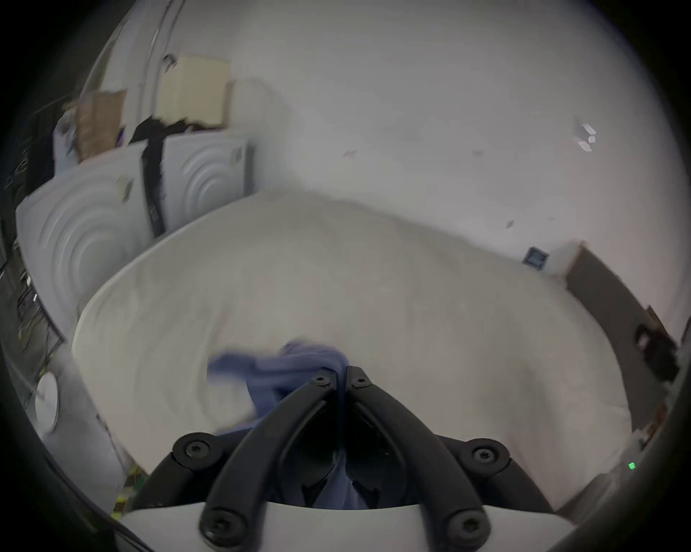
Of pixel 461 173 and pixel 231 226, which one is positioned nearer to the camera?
pixel 231 226

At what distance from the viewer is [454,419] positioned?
254 millimetres

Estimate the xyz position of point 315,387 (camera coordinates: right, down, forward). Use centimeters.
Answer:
(-1.4, 5.0, 8.4)

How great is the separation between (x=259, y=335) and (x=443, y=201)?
1.056 metres

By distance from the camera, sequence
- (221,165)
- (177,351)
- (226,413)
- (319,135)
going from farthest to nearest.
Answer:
(319,135) → (221,165) → (177,351) → (226,413)

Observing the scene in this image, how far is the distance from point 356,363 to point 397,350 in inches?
3.36

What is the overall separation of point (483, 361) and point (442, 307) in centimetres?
17.2

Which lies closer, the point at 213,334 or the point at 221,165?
the point at 213,334

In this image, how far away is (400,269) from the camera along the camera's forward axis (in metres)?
0.578

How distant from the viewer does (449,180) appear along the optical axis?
2.953 ft

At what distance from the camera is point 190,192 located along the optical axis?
0.699 m

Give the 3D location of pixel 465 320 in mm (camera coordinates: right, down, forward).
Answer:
(299, 109, 451)

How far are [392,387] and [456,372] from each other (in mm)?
141

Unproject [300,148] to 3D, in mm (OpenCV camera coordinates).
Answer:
(-259, -737, 1010)

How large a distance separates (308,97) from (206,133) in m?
0.574

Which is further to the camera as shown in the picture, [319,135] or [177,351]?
[319,135]

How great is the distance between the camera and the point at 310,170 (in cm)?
107.1

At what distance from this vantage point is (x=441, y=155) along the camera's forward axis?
33.16 inches

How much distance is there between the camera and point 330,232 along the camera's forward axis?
0.693 m

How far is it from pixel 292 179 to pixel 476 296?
1.128m

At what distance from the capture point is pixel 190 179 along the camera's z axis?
667 millimetres

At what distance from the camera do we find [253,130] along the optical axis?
39.18 inches

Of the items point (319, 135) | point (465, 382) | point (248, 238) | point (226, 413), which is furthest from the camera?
point (319, 135)
